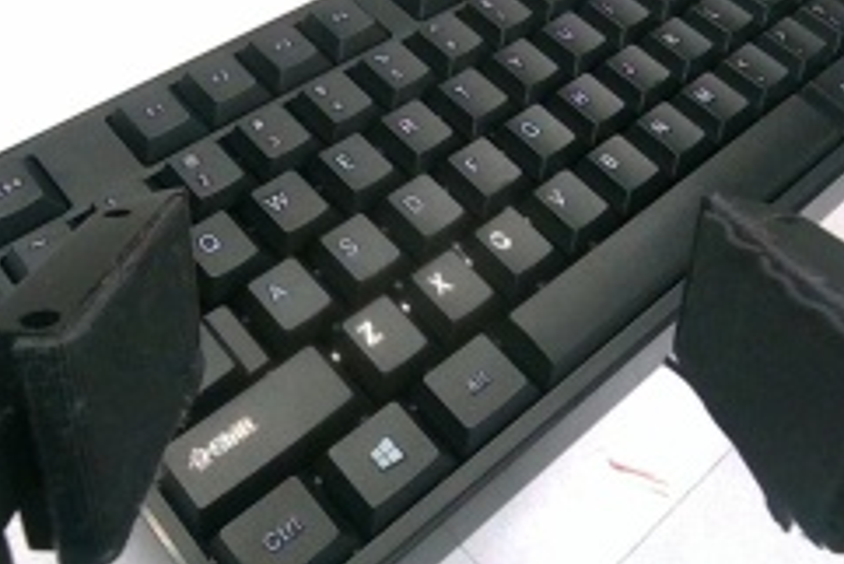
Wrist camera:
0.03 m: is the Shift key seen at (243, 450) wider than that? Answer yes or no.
no
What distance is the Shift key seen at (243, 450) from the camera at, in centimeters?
approximately 14.0 cm
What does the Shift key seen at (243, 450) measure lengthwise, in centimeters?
approximately 3.8 cm
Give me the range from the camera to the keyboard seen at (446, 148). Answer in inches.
approximately 7.2 in
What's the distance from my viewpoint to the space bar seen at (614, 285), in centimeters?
approximately 16.7 cm
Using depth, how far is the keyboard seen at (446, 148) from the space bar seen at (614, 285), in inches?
approximately 2.0 in
